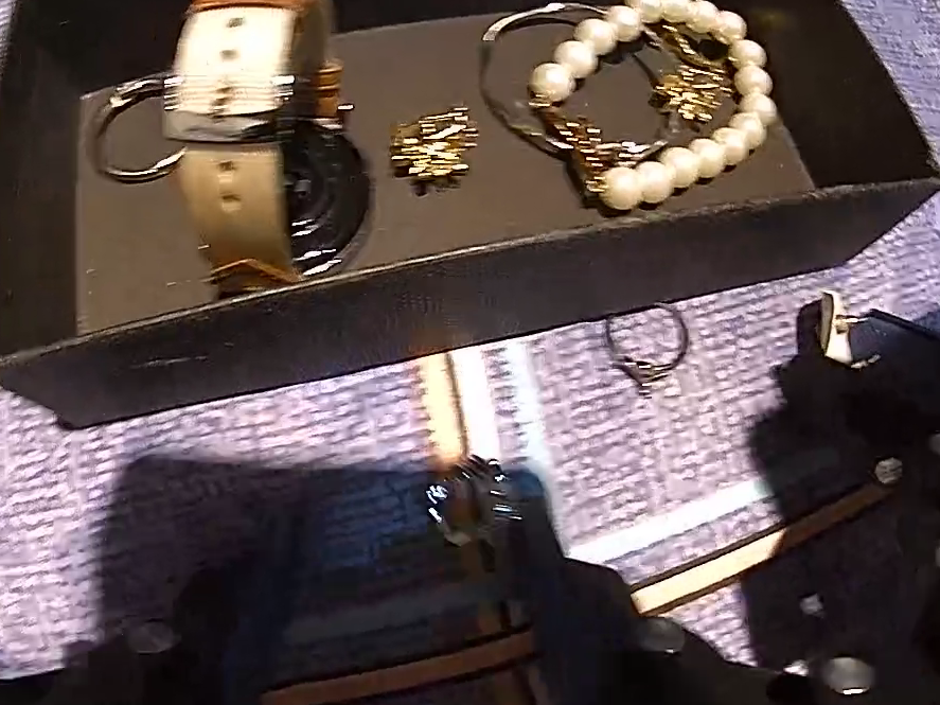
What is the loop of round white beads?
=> It looks like a pearl bracelet.
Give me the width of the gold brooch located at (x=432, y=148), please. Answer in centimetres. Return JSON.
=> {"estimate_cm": 2.1}
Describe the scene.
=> A dark open box holding a watch, a beaded bracelet, hoops and gold ornaments sits on a pale purple textured cloth with stripes. A ring and other small items lie on the cloth outside it. Bright light and the dark shadows of the gripper fall across the foreground.
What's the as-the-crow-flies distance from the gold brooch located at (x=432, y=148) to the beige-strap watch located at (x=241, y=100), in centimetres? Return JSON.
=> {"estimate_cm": 6.1}
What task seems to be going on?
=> Jewelry and accessories seem to be getting sorted into a dark open box.
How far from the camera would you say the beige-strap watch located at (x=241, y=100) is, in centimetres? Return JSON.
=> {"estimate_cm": 9.0}
